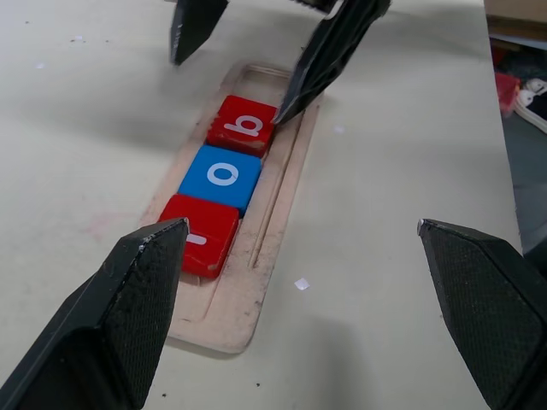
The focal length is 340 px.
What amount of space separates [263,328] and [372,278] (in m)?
0.050

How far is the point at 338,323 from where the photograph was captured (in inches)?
5.13

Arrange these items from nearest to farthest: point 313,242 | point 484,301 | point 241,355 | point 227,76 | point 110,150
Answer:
point 484,301 < point 241,355 < point 313,242 < point 110,150 < point 227,76

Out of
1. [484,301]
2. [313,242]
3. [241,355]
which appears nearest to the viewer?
[484,301]

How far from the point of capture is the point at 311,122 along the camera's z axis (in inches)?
7.35

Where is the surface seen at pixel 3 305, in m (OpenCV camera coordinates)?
(-0.104, 0.038, 0.128)

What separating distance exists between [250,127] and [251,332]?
0.101 metres

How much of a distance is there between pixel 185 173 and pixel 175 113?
4.8cm

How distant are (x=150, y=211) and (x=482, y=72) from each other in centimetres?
23.9

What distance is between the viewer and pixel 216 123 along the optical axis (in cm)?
17.3

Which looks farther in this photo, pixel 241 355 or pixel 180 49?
pixel 180 49

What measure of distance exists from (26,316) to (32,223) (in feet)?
0.142

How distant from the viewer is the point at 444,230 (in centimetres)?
8.8

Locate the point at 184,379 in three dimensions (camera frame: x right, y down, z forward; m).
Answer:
(-0.030, 0.059, 0.114)

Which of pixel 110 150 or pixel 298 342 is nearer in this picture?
pixel 298 342

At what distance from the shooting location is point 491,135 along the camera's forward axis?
197mm

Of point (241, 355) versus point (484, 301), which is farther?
point (241, 355)

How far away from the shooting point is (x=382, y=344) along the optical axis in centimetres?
12.6

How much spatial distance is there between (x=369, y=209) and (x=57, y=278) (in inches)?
5.45

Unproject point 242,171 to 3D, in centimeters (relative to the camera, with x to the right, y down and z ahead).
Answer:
(-1.5, -1.7, 15.8)

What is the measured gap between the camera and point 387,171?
17.6 centimetres

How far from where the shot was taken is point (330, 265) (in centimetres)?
14.4

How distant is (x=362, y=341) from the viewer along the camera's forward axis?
0.127m
